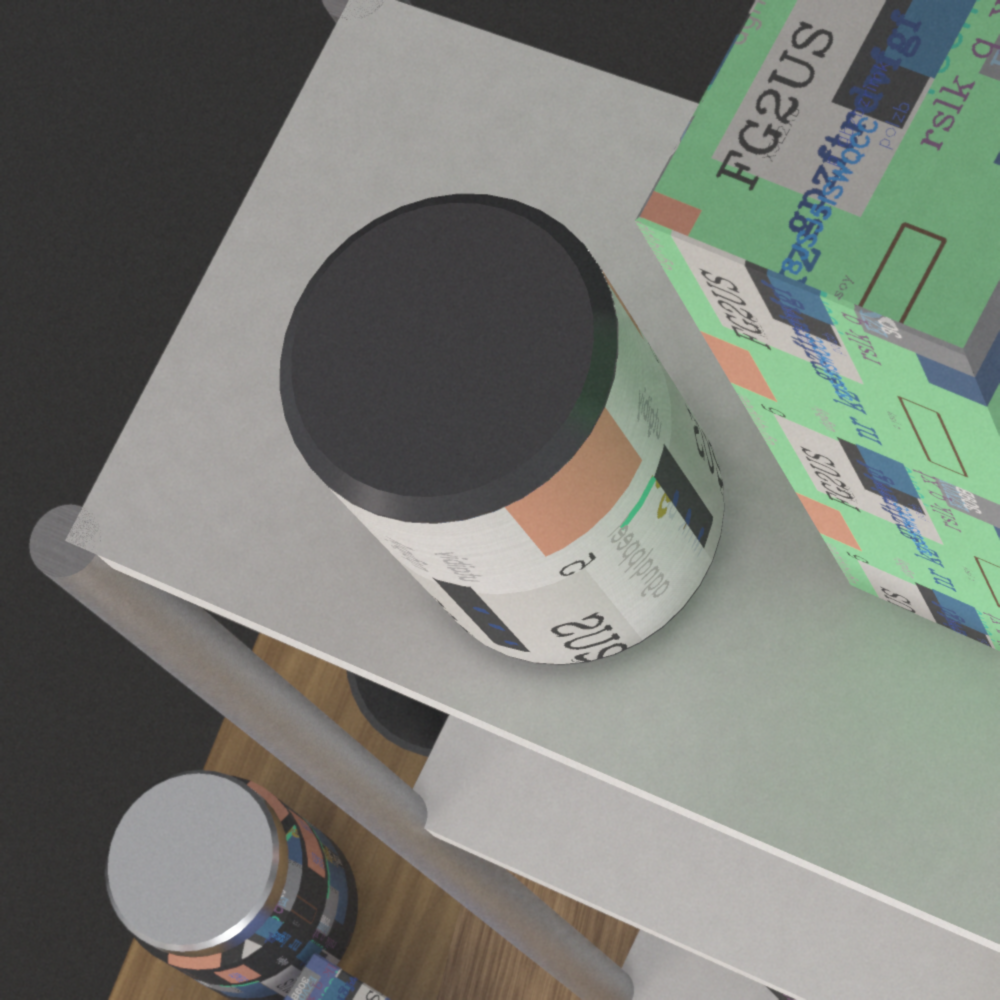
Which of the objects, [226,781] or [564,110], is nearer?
[564,110]

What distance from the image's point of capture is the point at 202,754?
217.5 cm

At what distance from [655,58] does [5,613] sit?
1.828 ft

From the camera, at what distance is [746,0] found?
2248mm

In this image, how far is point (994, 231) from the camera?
586 mm

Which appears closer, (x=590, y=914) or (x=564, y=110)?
(x=564, y=110)

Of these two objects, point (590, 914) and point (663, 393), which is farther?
point (590, 914)

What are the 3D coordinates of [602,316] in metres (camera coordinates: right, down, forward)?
(0.021, -0.038, 0.713)

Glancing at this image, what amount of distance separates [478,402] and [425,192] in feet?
0.519

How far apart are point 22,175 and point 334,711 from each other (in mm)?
1007

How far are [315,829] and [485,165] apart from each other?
1.875ft

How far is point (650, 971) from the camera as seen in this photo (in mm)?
1348

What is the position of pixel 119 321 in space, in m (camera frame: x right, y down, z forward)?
(-0.253, -0.119, 2.298)

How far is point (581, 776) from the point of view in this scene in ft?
3.574

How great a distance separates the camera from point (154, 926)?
1.321m

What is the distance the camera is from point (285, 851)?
1326 mm

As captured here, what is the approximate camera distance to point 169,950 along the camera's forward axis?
131.9 cm
